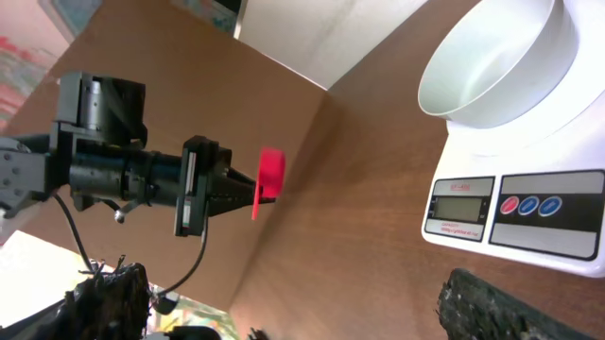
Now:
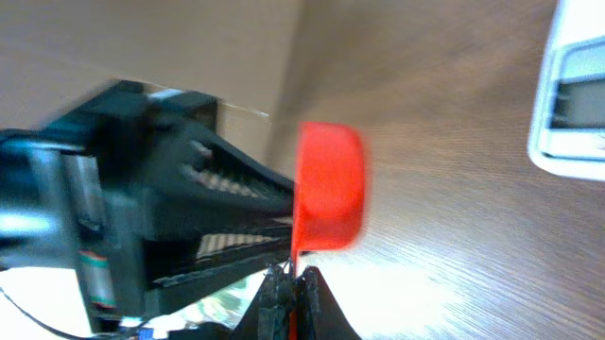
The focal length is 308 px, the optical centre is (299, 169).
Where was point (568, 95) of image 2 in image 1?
[435, 201]
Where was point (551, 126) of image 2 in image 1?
[428, 215]
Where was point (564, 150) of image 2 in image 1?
[433, 229]
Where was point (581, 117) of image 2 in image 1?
[441, 213]
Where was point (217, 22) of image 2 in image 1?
[247, 111]
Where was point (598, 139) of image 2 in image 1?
[444, 224]
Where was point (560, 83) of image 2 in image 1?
[432, 195]
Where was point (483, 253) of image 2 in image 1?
[397, 290]
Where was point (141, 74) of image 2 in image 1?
[178, 140]
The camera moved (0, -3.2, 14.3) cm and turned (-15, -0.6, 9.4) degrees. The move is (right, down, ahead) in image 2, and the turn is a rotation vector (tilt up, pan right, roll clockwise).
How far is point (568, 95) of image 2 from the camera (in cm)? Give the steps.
In image 1: (435, 201)
Lens distortion: small
Corrected for the turn = (435, 201) rotated by (15, 0.6, -9.4) degrees = (438, 97)
Disparity in x = 438 - 568 = -130 px
Pixels from centre = 438 - 299 = 139 px
Depth = (focal length * move right - pixels from centre * move ahead) / disparity = (308 * 0 - 139 * 14.3) / (-130) = (0 - 1987.7) / (-130) = -1987.7 / (-130) = 15.3 cm
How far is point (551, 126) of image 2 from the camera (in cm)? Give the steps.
In image 1: (428, 215)
Lens distortion: small
Corrected for the turn = (428, 215) rotated by (15, 0.6, -9.4) degrees = (432, 112)
Disparity in x = 432 - 551 = -119 px
Pixels from centre = 432 - 299 = 133 px
Depth = (focal length * move right - pixels from centre * move ahead) / disparity = (308 * 0 - 133 * 14.3) / (-119) = (0 - 1901.9) / (-119) = -1901.9 / (-119) = 16.0 cm
